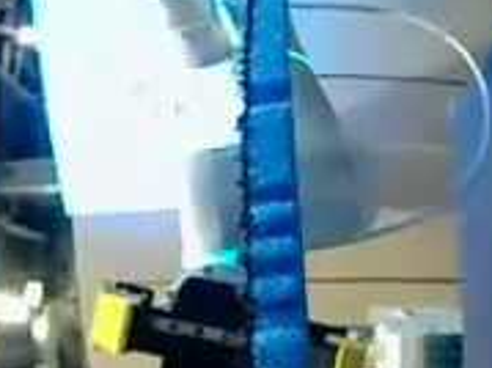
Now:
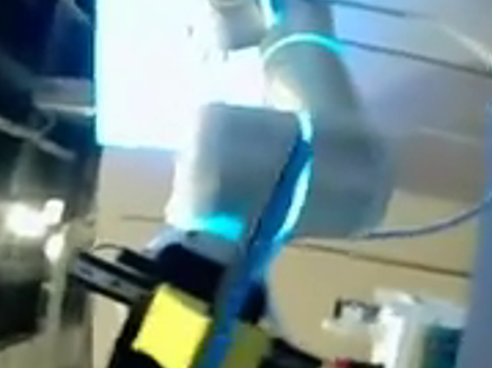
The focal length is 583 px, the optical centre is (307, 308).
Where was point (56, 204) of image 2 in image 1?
[34, 286]
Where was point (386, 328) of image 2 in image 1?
[384, 346]
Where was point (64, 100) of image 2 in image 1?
[25, 182]
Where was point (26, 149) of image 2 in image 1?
out of view
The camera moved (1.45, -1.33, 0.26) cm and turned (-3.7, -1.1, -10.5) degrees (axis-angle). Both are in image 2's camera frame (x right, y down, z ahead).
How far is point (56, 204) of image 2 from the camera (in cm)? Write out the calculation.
Same point in image 1: (34, 286)
Lens distortion: too large to triangulate
Depth by eye: about 548.1 cm
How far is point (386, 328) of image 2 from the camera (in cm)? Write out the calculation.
Same point in image 1: (384, 346)
Lens distortion: small
With the camera's turn undone = (384, 346) rotated by (3.7, 1.1, 10.5) degrees = (390, 323)
Shift in y = 323 - 328 = -5 px, too small to triangulate
Depth by eye: about 200.0 cm
